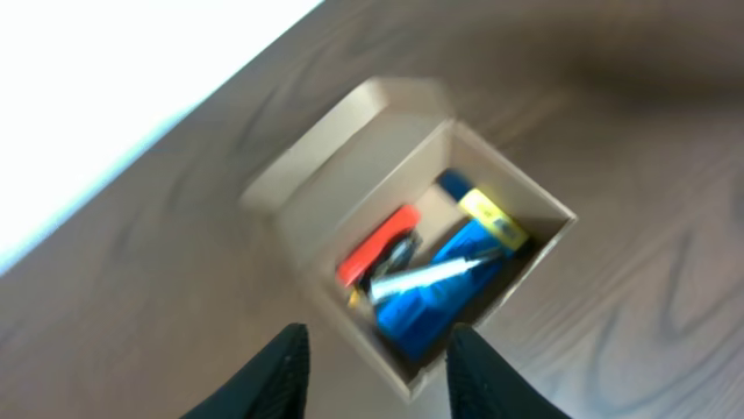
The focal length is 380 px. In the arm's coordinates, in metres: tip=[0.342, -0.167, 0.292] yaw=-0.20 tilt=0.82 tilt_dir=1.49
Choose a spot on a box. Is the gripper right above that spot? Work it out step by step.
Box: at (360, 168)
Spot straight below the gripper: (409, 348)
Gap right in the image ~ -0.042 m
Gap up in the image ~ 0.166 m
Image right, in the arm's axes = (cos(yaw), sin(yaw)) = (cos(-0.20), sin(-0.20)) = (0.980, -0.199)
Image up, in the arm's axes = (-sin(yaw), cos(yaw)) = (0.199, 0.980)
Move = gap right * image right + gap up * image up = -0.042 * (0.980, -0.199) + 0.166 * (0.199, 0.980) = (-0.008, 0.171) m
Target = tip + move = (0.342, -0.167) + (-0.008, 0.171) = (0.334, 0.004) m
Length of the move = sqrt((-0.008)**2 + 0.171**2) = 0.171 m
Lined up (within 0.02 m)? 0.171 >= 0.02, so no
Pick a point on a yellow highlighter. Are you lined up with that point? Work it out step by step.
Yellow highlighter: at (473, 201)
Spot straight below the gripper: (409, 348)
Gap right in the image ~ 0.071 m
Gap up in the image ~ 0.145 m
Image right, in the arm's axes = (cos(yaw), sin(yaw)) = (cos(-0.20), sin(-0.20)) = (0.980, -0.199)
Image up, in the arm's axes = (-sin(yaw), cos(yaw)) = (0.199, 0.980)
Move = gap right * image right + gap up * image up = 0.071 * (0.980, -0.199) + 0.145 * (0.199, 0.980) = (0.098, 0.128) m
Target = tip + move = (0.342, -0.167) + (0.098, 0.128) = (0.440, -0.039) m
Length of the move = sqrt(0.098**2 + 0.128**2) = 0.161 m
Lined up (within 0.02 m)? 0.161 >= 0.02, so no
